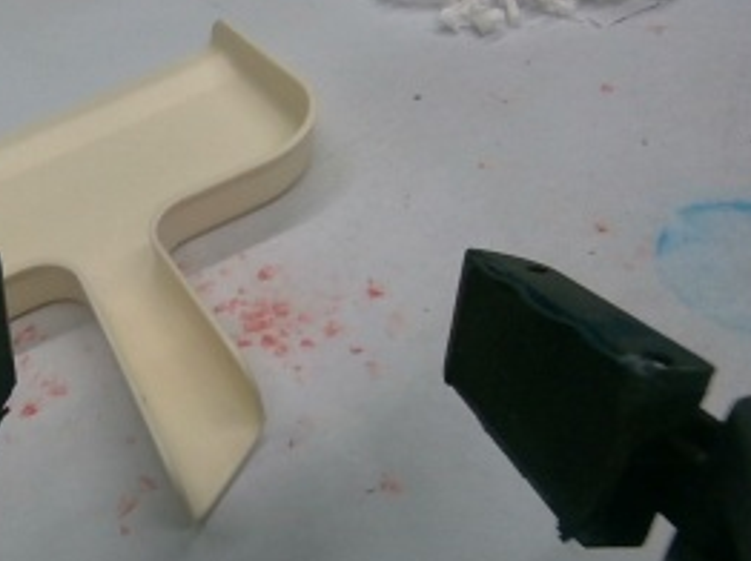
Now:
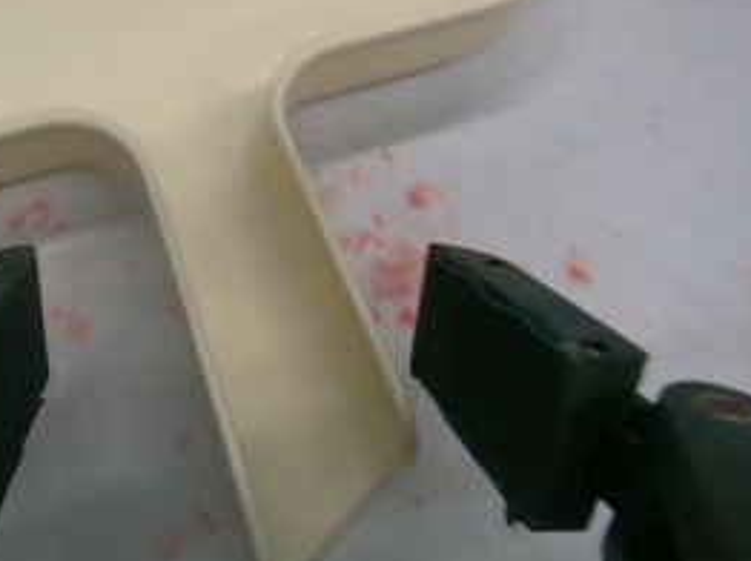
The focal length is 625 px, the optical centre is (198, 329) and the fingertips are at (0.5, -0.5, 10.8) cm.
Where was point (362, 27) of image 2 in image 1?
[204, 187]
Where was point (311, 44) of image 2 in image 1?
[175, 202]
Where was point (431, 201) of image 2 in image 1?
[273, 274]
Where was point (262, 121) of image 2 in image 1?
[148, 244]
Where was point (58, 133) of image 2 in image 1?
[34, 274]
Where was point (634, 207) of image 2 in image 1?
[406, 249]
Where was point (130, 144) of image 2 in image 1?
[73, 269]
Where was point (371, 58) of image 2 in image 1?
[217, 203]
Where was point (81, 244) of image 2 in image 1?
[57, 344]
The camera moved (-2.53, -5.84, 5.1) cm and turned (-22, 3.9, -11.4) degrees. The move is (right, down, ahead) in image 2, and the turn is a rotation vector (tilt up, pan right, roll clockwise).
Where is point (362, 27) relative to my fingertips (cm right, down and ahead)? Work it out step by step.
Same point in image 1: (204, 187)
Lens distortion: small
Corrected for the turn = (204, 187) rotated by (22, -3.9, 11.4) degrees = (219, -103)
Disparity in x = 219 − 362 = -143 px
Pixels from centre = 219 − 198 = 21 px
Depth = (focal length × move right − pixels from centre × move ahead) / disparity = (625 × (-2.53) − 21 × 5.1) / (-143) = (-1581.25 − 107.1) / (-143) = -1688.35 / (-143) = 11.8 cm
Right of the camera = (x − centre x) × depth / focal length = (362 − 198) × 11.8 / 625 = 3.1 cm
Down from the camera = (y − centre y) × depth / focal length = (27 − 329) × 11.8 / 625 = -5.7 cm
Offset = (right, down, depth) − fingertips = (3.1, -5.7, 11.8) − (0.5, -0.5, 10.8) = (2.6, -5.2, 1.0) cm
Between the fingers? no
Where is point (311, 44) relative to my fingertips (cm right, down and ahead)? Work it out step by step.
Same point in image 1: (175, 202)
Lens distortion: small
Corrected for the turn = (175, 202) rotated by (22, -3.9, 11.4) degrees = (181, -91)
Disparity in y = -91 − 44 = -135 px
Pixels from centre = -91 − 329 = -420 px
Depth = (focal length × move down − pixels from centre × move ahead) / disparity = (625 × (-5.84) − (-420) × 5.1) / (-135) = (-3650 − (-2142)) / (-135) = -1508 / (-135) = 11.2 cm
Right of the camera = (x − centre x) × depth / focal length = (311 − 198) × 11.2 / 625 = 2.0 cm
Down from the camera = (y − centre y) × depth / focal length = (44 − 329) × 11.2 / 625 = -5.1 cm
Offset = (right, down, depth) − fingertips = (2.0, -5.1, 11.2) − (0.5, -0.5, 10.8) = (1.5, -4.6, 0.4) cm
Between the fingers? no
